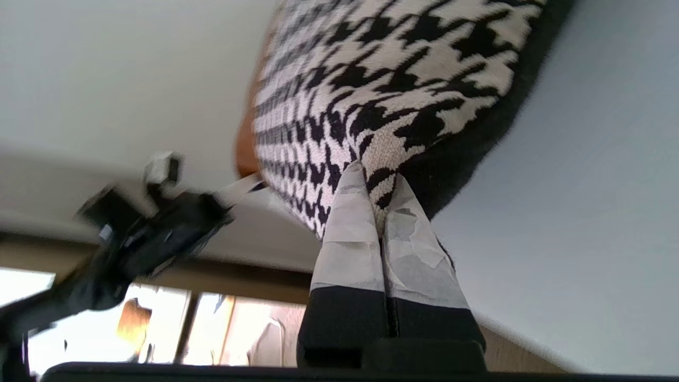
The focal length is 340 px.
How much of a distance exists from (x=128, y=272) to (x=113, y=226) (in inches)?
2.75

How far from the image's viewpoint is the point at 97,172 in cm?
53.3

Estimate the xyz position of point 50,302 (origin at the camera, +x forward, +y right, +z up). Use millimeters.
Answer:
(466, -404, -153)

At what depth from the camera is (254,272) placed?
66.3 cm

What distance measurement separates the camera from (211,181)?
603 millimetres

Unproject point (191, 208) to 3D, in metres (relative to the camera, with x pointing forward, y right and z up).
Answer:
(0.448, -0.199, -0.022)

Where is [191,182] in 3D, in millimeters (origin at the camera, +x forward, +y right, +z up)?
(595, -264, 16)

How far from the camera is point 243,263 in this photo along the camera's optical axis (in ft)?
2.161

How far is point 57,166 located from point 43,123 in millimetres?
63

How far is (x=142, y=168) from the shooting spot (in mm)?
560

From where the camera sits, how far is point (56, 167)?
0.507 metres

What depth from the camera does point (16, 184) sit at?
0.486m

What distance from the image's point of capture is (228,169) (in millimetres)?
614

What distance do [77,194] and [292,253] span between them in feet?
1.221

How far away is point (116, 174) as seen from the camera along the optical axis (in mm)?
544
